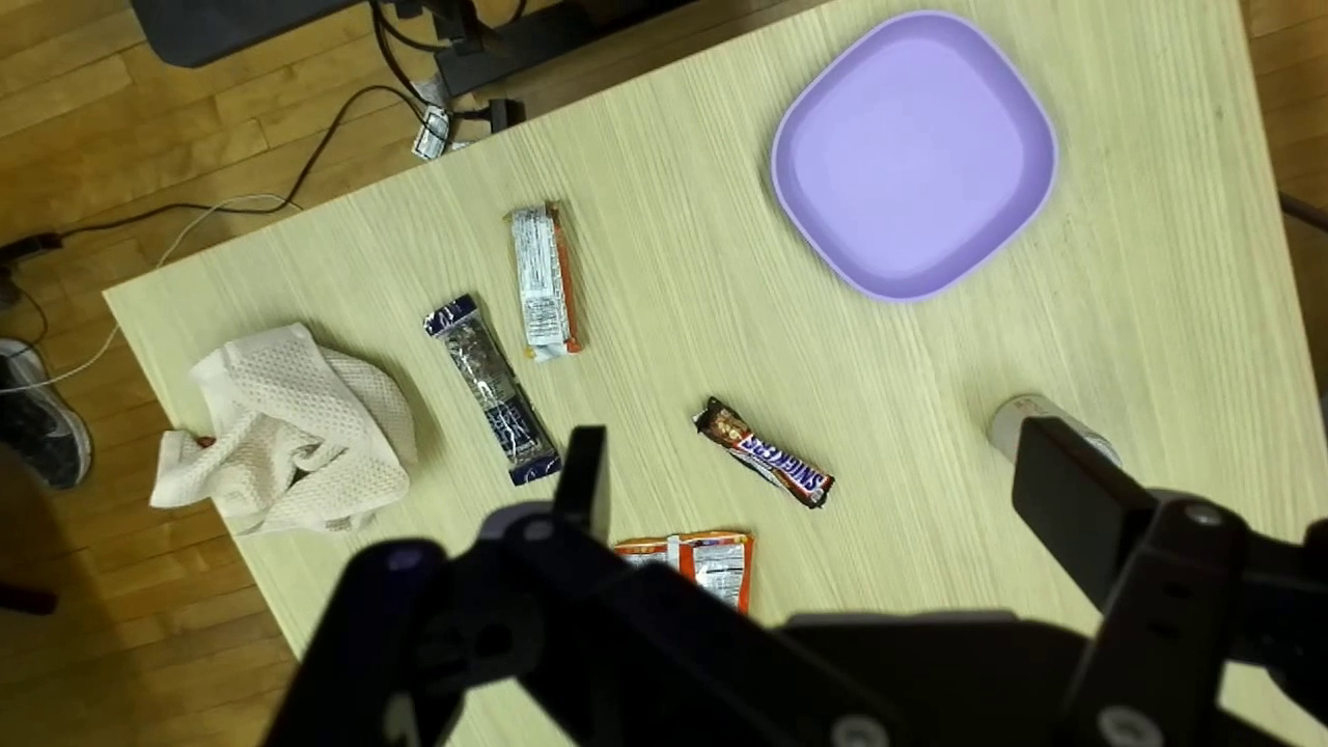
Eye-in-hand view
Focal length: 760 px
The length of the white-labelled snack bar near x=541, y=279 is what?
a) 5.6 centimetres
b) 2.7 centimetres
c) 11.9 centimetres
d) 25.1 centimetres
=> c
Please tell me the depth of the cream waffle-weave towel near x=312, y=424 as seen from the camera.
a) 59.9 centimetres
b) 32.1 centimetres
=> a
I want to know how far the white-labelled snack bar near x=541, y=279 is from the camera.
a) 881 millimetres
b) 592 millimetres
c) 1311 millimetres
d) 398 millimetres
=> b
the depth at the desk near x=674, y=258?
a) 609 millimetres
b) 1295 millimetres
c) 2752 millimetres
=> a
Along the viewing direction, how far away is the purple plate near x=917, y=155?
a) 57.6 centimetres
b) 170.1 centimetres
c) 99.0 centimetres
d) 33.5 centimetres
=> a
